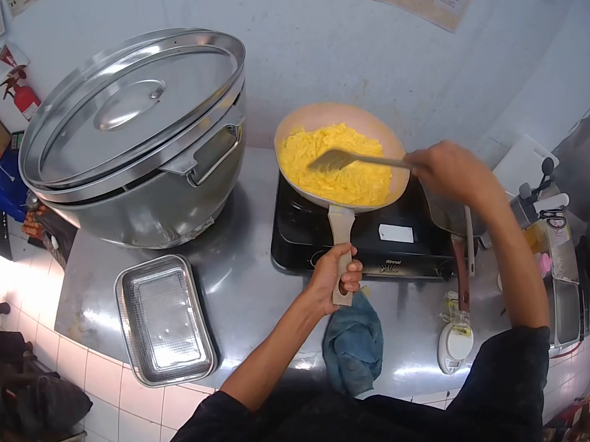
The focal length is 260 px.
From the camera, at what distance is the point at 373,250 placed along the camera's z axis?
0.593 m

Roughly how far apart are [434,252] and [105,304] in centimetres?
90.6

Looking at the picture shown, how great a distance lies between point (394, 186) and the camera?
22.82 inches

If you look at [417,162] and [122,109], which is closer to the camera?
[417,162]

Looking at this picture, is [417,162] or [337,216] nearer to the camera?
[417,162]

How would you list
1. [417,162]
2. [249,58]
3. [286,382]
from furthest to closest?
[249,58] → [286,382] → [417,162]

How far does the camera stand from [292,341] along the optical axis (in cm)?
35.1

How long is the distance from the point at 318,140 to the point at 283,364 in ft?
1.571

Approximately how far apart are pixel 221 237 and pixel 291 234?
284mm

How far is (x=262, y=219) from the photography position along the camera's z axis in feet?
3.366

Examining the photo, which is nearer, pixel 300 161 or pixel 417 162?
pixel 417 162

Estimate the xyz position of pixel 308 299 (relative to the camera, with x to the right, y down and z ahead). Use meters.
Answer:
(0.020, 0.114, 0.364)

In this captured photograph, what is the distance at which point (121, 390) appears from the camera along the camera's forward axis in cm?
103.2

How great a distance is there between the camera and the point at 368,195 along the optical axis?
540 mm

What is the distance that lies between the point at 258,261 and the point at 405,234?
691mm

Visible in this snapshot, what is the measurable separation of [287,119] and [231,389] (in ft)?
1.806

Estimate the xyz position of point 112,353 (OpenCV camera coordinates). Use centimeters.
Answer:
(-49.8, 36.2, 50.7)

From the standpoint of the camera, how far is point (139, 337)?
1.647 ft

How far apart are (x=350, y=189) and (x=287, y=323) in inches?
11.96

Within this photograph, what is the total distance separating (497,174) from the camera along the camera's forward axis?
2.371 ft

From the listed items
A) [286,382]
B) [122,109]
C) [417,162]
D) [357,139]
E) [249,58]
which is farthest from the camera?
[249,58]

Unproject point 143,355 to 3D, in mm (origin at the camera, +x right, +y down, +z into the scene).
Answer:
(-365, 325, 483)

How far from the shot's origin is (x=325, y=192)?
20.08 inches
